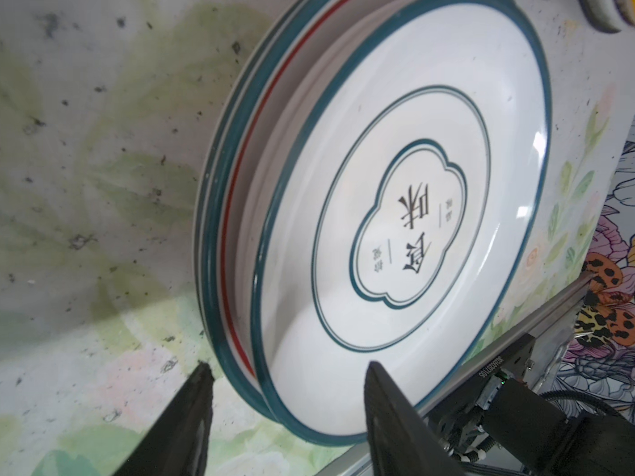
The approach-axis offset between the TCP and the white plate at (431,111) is 0.06 metres.
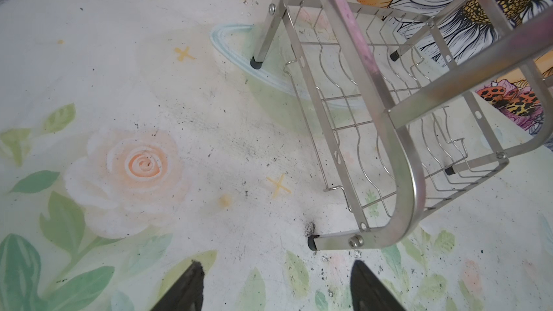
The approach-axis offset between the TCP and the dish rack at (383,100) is 0.07 metres.
